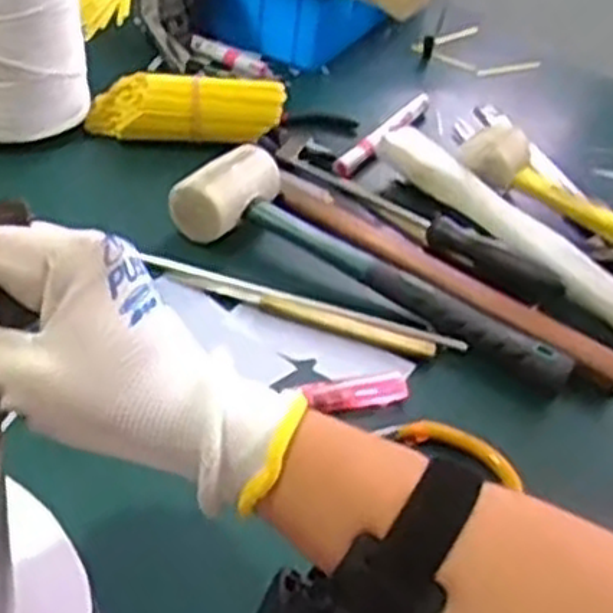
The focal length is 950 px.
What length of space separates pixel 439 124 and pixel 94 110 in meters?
0.304

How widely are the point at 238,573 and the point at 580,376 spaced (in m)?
0.276

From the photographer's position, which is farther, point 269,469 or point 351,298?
point 351,298

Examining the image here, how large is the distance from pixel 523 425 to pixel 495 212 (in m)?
0.169

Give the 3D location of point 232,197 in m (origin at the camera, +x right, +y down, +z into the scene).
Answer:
(-0.051, -0.075, 0.657)

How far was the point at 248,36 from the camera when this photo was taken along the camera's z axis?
913 millimetres

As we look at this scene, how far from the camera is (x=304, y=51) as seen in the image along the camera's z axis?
0.895 m

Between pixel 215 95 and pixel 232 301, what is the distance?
8.30 inches

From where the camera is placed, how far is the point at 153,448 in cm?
32.9

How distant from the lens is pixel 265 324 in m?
0.619

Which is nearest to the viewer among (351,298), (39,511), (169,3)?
(39,511)

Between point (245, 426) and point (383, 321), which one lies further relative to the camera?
point (383, 321)

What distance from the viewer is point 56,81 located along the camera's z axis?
729 millimetres

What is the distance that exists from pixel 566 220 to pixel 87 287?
51.1 cm

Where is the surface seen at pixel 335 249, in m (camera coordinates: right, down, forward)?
(0.020, -0.039, 0.658)

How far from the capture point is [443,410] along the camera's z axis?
2.053 feet

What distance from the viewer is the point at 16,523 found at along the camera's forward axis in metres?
0.451

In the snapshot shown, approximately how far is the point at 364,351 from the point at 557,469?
0.141m

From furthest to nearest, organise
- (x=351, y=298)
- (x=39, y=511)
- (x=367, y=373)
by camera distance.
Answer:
1. (x=351, y=298)
2. (x=367, y=373)
3. (x=39, y=511)

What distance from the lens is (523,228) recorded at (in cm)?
69.1

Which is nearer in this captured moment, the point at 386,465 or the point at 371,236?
the point at 386,465

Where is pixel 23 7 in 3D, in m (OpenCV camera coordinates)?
(-0.204, -0.216, 0.674)

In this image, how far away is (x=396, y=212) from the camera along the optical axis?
719 mm
